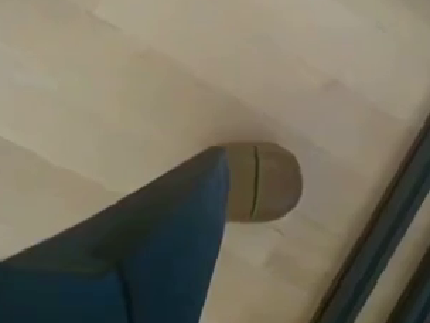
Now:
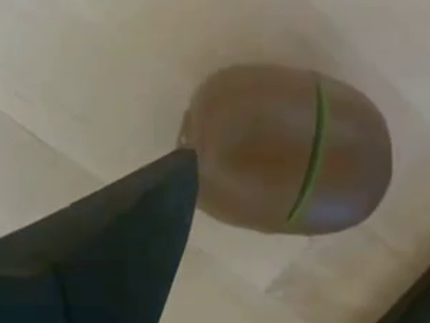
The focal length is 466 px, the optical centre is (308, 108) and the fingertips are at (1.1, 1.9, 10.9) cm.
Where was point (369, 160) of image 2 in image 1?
[286, 177]
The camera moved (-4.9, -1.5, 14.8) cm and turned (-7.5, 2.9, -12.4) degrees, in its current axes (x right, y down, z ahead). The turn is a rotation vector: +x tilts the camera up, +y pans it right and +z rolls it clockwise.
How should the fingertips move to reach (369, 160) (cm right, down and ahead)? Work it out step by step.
Same point in image 1: (286, 177)
Lens distortion: small
Corrected for the turn = (286, 177) rotated by (7.5, -2.9, 12.4) degrees = (255, 107)
Disparity in x = 255 − 369 = -114 px
Pixels from centre = 255 − 308 = -53 px
Depth = (focal length × move right − pixels from centre × move ahead) / disparity = (466 × (-4.9) − (-53) × 14.8) / (-114) = (-2283.4 − (-784.4)) / (-114) = -1499 / (-114) = 13.1 cm
Right of the camera = (x − centre x) × depth / focal length = (369 − 308) × 13.1 / 466 = 1.7 cm
Down from the camera = (y − centre y) × depth / focal length = (160 − 108) × 13.1 / 466 = 1.5 cm
From the fingertips = (right, down, depth) − fingertips = (1.7, 1.5, 13.1) − (1.1, 1.9, 10.9) = (0.6, -0.4, 2.2) cm
If I closed now, would that point be between the fingertips? no
